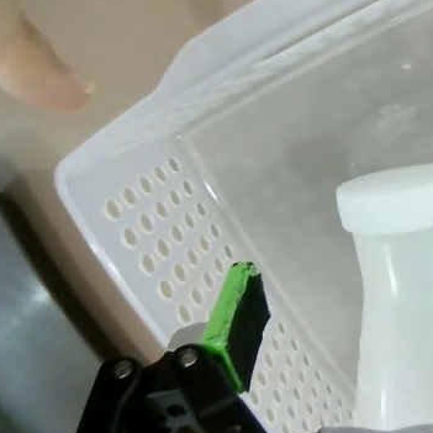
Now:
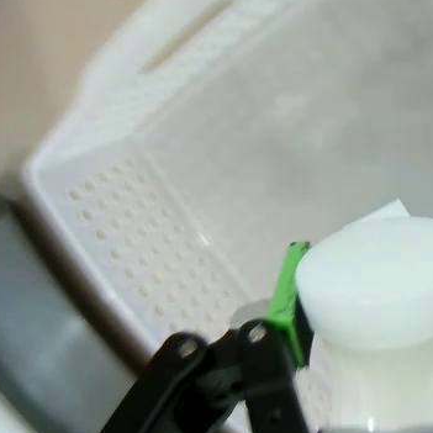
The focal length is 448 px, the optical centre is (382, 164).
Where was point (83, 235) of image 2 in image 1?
[128, 261]
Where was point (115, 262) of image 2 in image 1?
[167, 295]
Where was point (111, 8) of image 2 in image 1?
out of view
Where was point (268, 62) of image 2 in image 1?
[373, 64]
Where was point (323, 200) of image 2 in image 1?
hidden
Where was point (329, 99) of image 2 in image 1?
out of view
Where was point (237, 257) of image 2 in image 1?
[294, 282]
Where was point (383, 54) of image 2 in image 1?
out of view
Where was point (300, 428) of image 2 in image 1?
on the gripper
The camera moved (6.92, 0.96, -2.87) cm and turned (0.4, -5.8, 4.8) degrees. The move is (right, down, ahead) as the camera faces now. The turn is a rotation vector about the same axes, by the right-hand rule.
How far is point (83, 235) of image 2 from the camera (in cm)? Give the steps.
Same point in image 1: (128, 261)
Lens distortion: too large to triangulate
Depth ~ 17.9 cm
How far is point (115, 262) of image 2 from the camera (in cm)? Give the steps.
Same point in image 1: (167, 295)
Lens distortion: too large to triangulate
Depth ~ 19.0 cm
